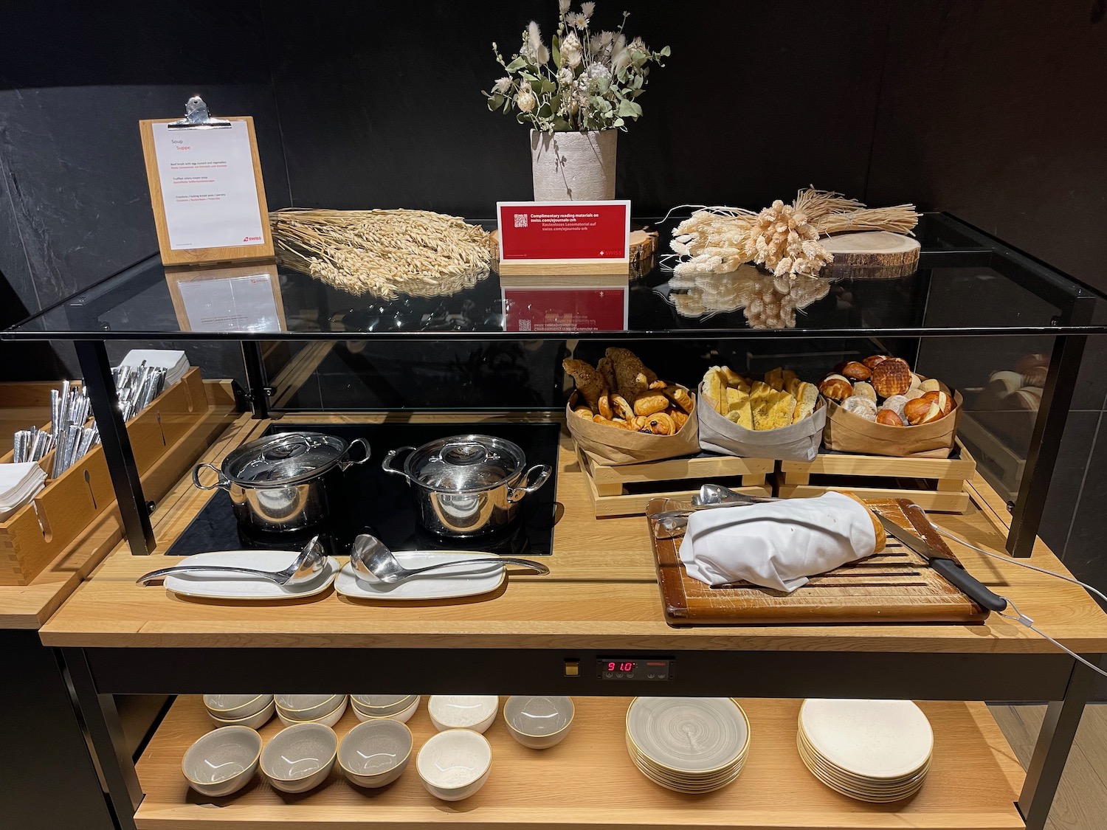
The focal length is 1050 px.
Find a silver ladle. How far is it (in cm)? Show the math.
Position in the image: (394, 571)
Edges: (350, 560), (549, 569)
Apparent size = √((549 − 350)² + (569 − 560)²) = 199 px
Actual size ≈ 32.1 cm
Distance from the camera = focal length × actual size / apparent size = 1050 × 32.1 / 199 = 169.4 cm
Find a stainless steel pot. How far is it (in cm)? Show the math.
Position in the image: (283, 479)
Edges: (199, 488), (367, 457)
Apparent size = √((367 − 199)² + (488 − 457)²) = 171 px
Actual size ≈ 29.7 cm
Distance from the camera = focal length × actual size / apparent size = 1050 × 29.7 / 171 = 182.4 cm
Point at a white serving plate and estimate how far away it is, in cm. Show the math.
Position in the image: (247, 581)
Edges: (165, 579), (336, 575)
Apparent size = √((336 − 165)² + (579 − 575)²) = 171 px
Actual size ≈ 27.3 cm
Distance from the camera = focal length × actual size / apparent size = 1050 × 27.3 / 171 = 167.6 cm
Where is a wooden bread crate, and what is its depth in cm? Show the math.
Position in the image: (883, 478)
Edges: (776, 474), (969, 478)
Apparent size = √((969 − 776)² + (478 − 474)²) = 193 px
Actual size ≈ 32.8 cm
Distance from the camera = focal length × actual size / apparent size = 1050 × 32.8 / 193 = 178.4 cm
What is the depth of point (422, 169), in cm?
201.2
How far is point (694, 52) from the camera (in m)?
1.895
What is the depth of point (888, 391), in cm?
183.5
